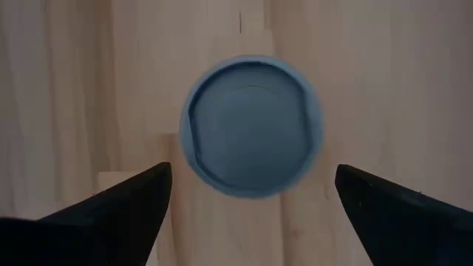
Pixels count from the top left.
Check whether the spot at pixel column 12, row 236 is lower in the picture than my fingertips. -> yes
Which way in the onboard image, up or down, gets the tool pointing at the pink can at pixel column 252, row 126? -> up
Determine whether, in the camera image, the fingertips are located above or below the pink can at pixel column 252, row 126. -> below
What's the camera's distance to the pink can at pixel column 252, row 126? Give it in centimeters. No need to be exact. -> 11 centimeters
